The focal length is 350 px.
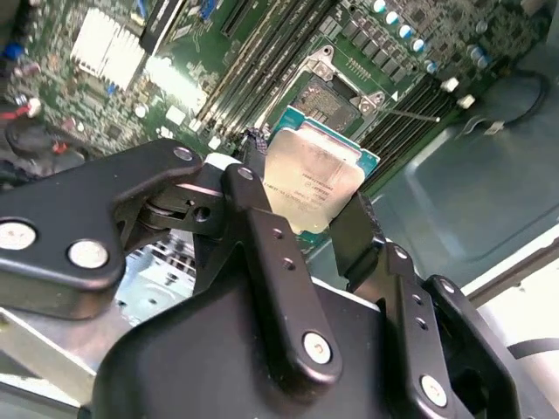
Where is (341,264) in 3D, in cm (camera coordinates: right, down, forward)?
(2.6, 2.4, 14.3)

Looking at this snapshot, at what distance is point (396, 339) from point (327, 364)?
0.027 meters

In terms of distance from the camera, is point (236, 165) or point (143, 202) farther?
point (236, 165)

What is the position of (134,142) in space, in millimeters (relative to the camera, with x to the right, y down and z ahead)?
(-127, -57, 304)

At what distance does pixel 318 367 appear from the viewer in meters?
0.060

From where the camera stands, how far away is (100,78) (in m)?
0.272

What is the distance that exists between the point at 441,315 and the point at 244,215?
0.071 metres

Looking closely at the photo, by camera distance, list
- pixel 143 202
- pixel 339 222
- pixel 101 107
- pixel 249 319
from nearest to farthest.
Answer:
pixel 249 319, pixel 143 202, pixel 339 222, pixel 101 107

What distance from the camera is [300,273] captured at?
81mm

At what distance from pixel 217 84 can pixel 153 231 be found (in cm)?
20.2

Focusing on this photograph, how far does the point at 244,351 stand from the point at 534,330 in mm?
398

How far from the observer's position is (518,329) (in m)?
0.347

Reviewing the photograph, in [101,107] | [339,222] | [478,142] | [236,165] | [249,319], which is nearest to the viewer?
[249,319]

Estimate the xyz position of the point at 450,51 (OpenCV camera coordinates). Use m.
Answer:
(0.130, -0.118, 0.259)

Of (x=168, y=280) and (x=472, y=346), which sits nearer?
(x=472, y=346)

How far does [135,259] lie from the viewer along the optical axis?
0.335 meters

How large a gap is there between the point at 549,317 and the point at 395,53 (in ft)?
1.042

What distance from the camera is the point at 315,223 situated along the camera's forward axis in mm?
162

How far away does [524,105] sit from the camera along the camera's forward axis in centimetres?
23.5

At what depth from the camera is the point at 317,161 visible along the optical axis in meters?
0.144

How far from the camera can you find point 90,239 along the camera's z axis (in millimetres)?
66

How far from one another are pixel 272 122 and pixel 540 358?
32.7cm

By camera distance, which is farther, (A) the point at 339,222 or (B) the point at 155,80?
(B) the point at 155,80
